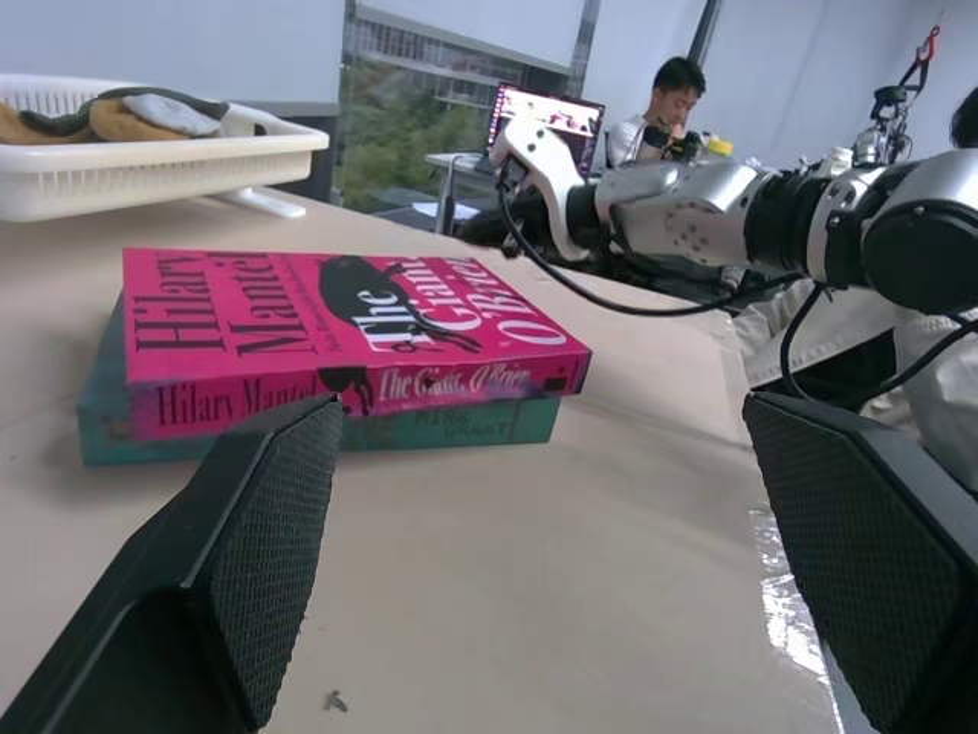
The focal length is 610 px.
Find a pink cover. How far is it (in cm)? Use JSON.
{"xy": [236, 335], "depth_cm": 27.6}
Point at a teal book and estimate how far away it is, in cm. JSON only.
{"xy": [505, 421], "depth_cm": 34.0}
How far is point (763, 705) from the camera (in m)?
0.23
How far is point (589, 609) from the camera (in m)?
0.25
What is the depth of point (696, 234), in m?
0.38
